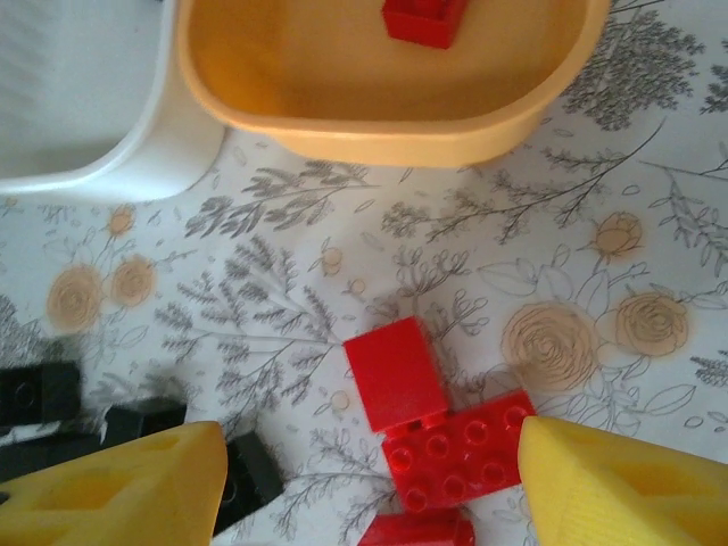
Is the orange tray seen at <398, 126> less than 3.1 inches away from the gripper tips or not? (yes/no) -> no
